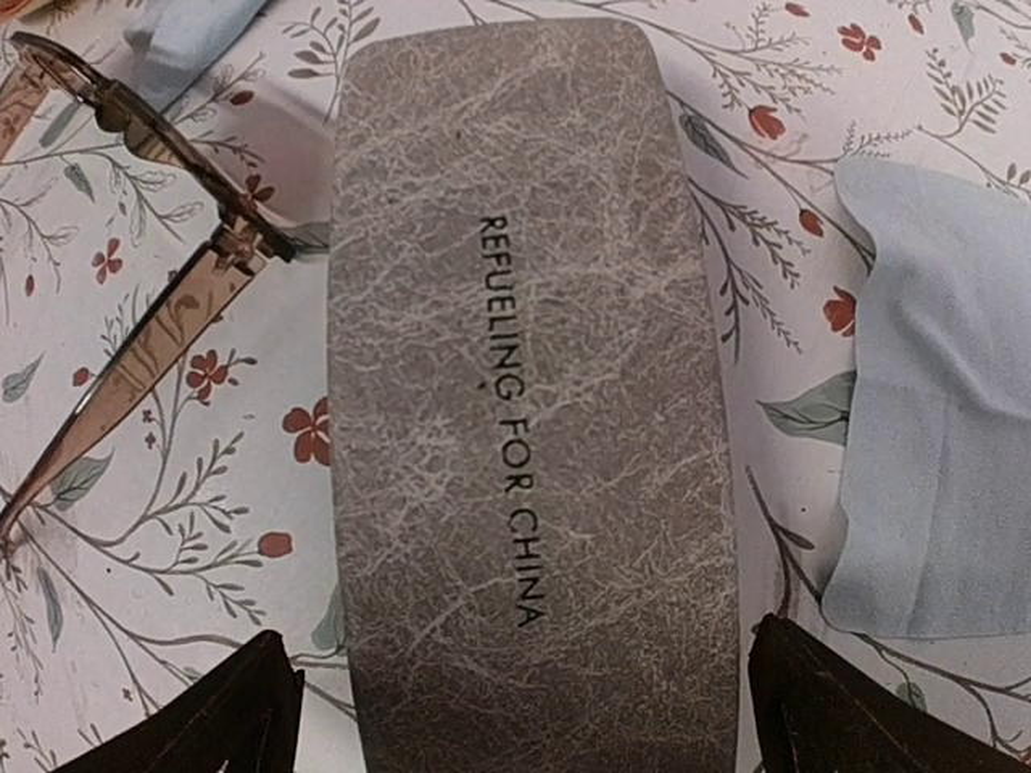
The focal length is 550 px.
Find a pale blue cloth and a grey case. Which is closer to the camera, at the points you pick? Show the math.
Pale blue cloth: at (936, 479), depth: about 11.0 cm
Grey case: at (532, 479), depth: about 8.2 cm
Depths: 8.2 < 11.0
Closer to the camera: grey case
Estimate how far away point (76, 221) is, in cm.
13.6
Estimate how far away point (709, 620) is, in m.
0.077
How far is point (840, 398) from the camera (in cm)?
11.5
